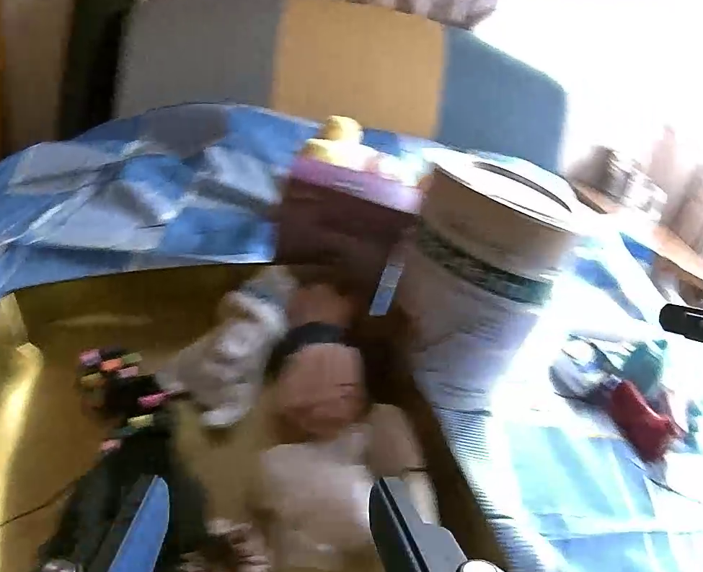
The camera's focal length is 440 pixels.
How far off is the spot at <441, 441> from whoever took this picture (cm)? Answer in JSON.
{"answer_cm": 22.9}
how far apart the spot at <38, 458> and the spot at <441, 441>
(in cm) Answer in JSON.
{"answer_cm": 24.2}
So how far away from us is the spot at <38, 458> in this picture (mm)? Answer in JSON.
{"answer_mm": 205}
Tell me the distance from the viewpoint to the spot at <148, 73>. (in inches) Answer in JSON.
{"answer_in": 34.5}
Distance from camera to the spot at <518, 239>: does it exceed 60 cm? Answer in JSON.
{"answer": false}
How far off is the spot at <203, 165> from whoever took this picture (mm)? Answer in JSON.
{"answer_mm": 621}
